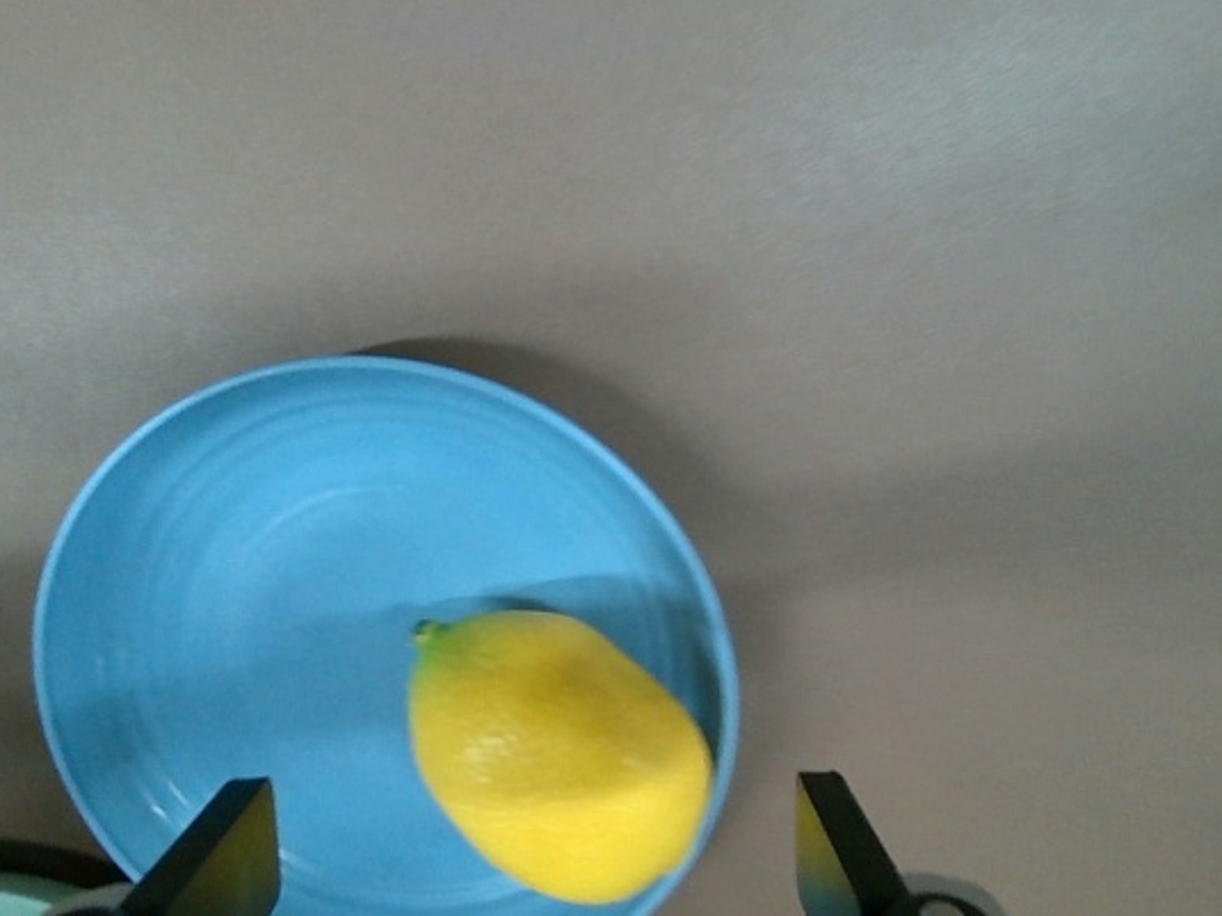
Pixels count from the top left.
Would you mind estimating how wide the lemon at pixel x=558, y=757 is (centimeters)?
5.9
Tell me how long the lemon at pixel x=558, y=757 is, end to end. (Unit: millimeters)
87
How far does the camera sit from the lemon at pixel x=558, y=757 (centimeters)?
20.5
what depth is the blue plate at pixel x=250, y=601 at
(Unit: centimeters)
25.9
